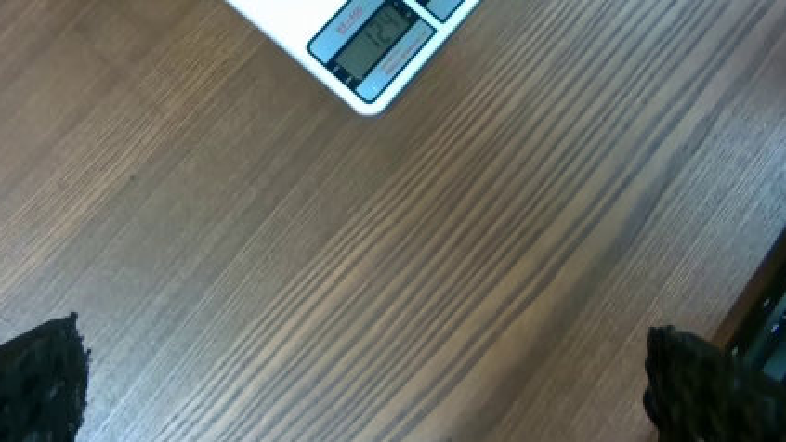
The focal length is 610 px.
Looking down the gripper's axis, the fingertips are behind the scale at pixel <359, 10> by 31.2 cm.
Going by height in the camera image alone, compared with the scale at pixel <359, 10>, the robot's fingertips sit lower.
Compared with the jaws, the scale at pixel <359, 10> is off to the left.
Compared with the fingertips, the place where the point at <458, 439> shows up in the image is lower.
